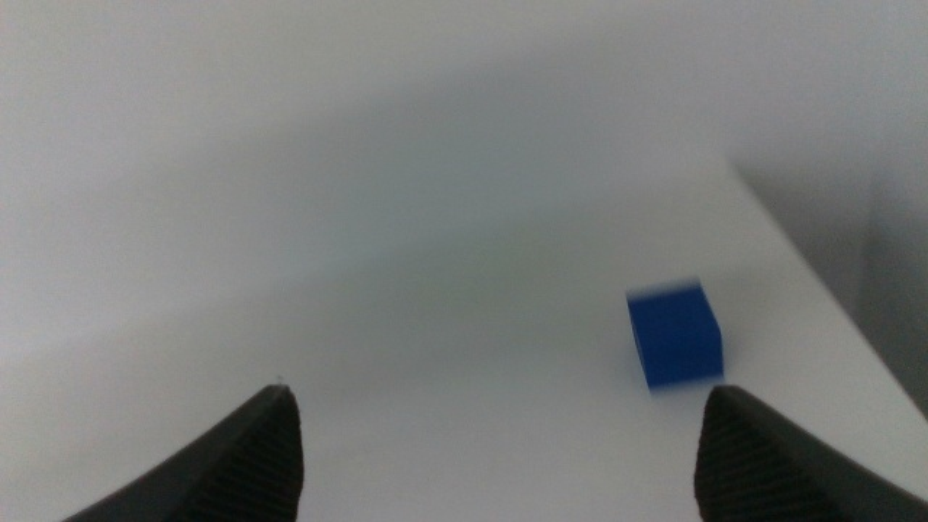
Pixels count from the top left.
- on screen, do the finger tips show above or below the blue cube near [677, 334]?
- Below.
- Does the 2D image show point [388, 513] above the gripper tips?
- No.
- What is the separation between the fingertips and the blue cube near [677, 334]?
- 31.2 cm.
